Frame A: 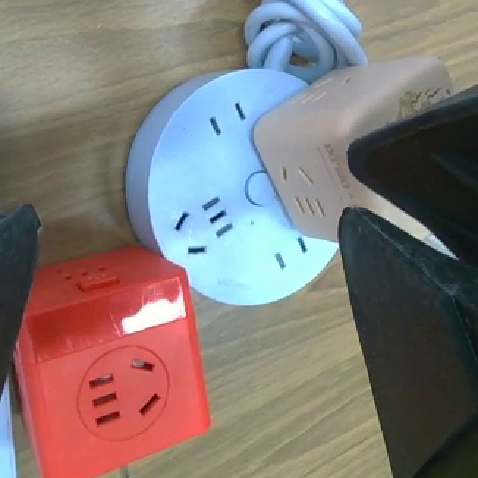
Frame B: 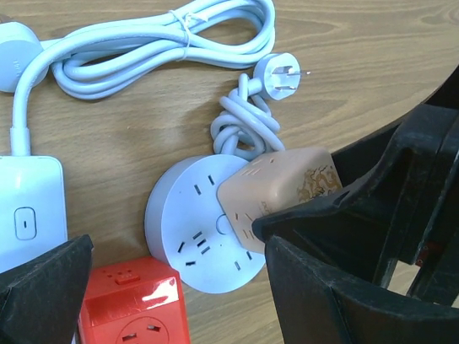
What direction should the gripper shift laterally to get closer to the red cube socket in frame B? Left
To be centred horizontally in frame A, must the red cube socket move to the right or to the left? Right
